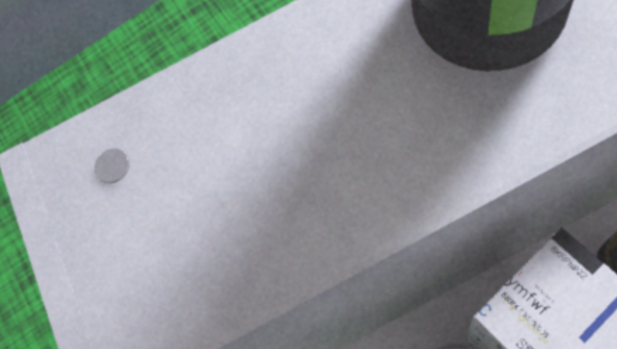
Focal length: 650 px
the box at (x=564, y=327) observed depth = 0.354 metres
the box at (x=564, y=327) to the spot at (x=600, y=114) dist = 0.121 metres
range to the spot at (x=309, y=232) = 0.338 metres
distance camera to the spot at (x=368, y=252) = 0.328 metres
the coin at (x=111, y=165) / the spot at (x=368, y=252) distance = 0.154 metres
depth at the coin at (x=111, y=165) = 0.372 metres
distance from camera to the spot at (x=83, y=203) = 0.370 metres
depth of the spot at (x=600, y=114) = 0.324 metres
